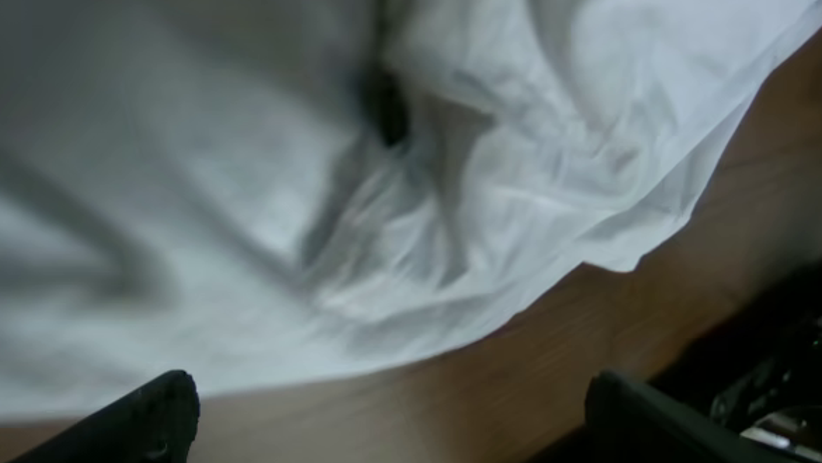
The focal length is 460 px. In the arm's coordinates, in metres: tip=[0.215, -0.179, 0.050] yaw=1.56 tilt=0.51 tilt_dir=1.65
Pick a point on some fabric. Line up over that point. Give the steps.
Fabric: at (197, 230)
Where the gripper would land: (296, 269)
Error right in the picture ≈ -0.026 m
Error up in the picture ≈ 0.019 m
Picture right, in the arm's axes = (cos(yaw), sin(yaw)) = (cos(1.56), sin(1.56)) = (0.011, 1.000)
Picture up, in the arm's axes = (-sin(yaw), cos(yaw)) = (-1.000, 0.011)
Move = error right × picture right + error up × picture up = -0.026 × (0.011, 1.000) + 0.019 × (-1.000, 0.011) = (-0.019, -0.026) m
New position = tip + move = (0.215, -0.179) + (-0.019, -0.026) = (0.196, -0.205) m
Length of the move = √((-0.019)² + (-0.026)²) = 0.032 m
Lined up to begin with (within 0.02 m)? 0.032 ≥ 0.02, so no
